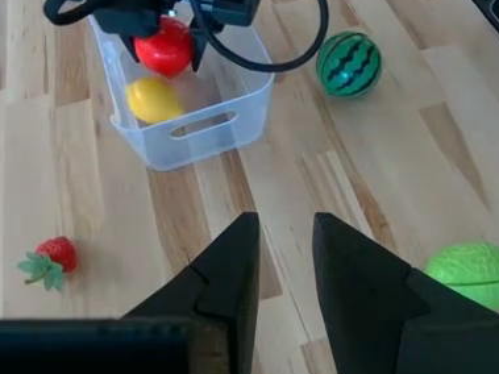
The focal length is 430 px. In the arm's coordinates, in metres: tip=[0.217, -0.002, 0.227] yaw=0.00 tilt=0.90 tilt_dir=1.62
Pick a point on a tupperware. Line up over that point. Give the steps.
Tupperware: pixel (212, 129)
Spot straight below the gripper: (289, 358)
Offset right in the image ≈ -0.058 m
Offset up in the image ≈ 0.173 m
Image right, in the arm's axes = (cos(yaw), sin(yaw)) = (cos(0.00), sin(0.00)) = (1.000, 0.000)
Image up, in the arm's axes = (-sin(yaw), cos(yaw)) = (0.000, 1.000)
Move = offset right × image right + offset up × image up = -0.058 × (1.000, 0.000) + 0.173 × (0.000, 1.000) = (-0.058, 0.173) m
Target = tip + move = (0.217, -0.002) + (-0.058, 0.173) = (0.159, 0.171) m
Distance to move = √((-0.058)² + 0.173²) = 0.182 m
Lined up already (within 0.02 m)? 0.182 ≥ 0.02, so no
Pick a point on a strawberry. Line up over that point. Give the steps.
Strawberry: pixel (49, 258)
Spot straight below the gripper: (289, 358)
Offset right in the image ≈ -0.185 m
Offset up in the image ≈ 0.069 m
Image right, in the arm's axes = (cos(yaw), sin(yaw)) = (cos(0.00), sin(0.00)) = (1.000, 0.000)
Image up, in the arm's axes = (-sin(yaw), cos(yaw)) = (0.000, 1.000)
Move = offset right × image right + offset up × image up = -0.185 × (1.000, 0.000) + 0.069 × (0.000, 1.000) = (-0.185, 0.069) m
Target = tip + move = (0.217, -0.002) + (-0.185, 0.069) = (0.032, 0.067) m
Distance to move = √((-0.185)² + 0.069²) = 0.197 m
Lined up already (within 0.02 m)? 0.197 ≥ 0.02, so no
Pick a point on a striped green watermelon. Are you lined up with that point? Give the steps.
Striped green watermelon: pixel (349, 65)
Spot straight below the gripper: (289, 358)
Offset right in the image ≈ 0.066 m
Offset up in the image ≈ 0.243 m
Image right, in the arm's axes = (cos(yaw), sin(yaw)) = (cos(0.00), sin(0.00)) = (1.000, 0.000)
Image up, in the arm's axes = (-sin(yaw), cos(yaw)) = (0.000, 1.000)
Move = offset right × image right + offset up × image up = 0.066 × (1.000, 0.000) + 0.243 × (0.000, 1.000) = (0.066, 0.243) m
Target = tip + move = (0.217, -0.002) + (0.066, 0.243) = (0.283, 0.241) m
Distance to move = √(0.066² + 0.243²) = 0.252 m
Lined up (within 0.02 m)? 0.252 ≥ 0.02, so no
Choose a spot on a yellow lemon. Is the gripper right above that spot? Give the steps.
Yellow lemon: pixel (154, 98)
Spot straight below the gripper: (289, 358)
Offset right in the image ≈ -0.112 m
Offset up in the image ≈ 0.207 m
Image right, in the arm's axes = (cos(yaw), sin(yaw)) = (cos(0.00), sin(0.00)) = (1.000, 0.000)
Image up, in the arm's axes = (-sin(yaw), cos(yaw)) = (0.000, 1.000)
Move = offset right × image right + offset up × image up = -0.112 × (1.000, 0.000) + 0.207 × (0.000, 1.000) = (-0.112, 0.207) m
Target = tip + move = (0.217, -0.002) + (-0.112, 0.207) = (0.105, 0.205) m
Distance to move = √((-0.112)² + 0.207²) = 0.235 m
Lined up (within 0.02 m)? 0.235 ≥ 0.02, so no
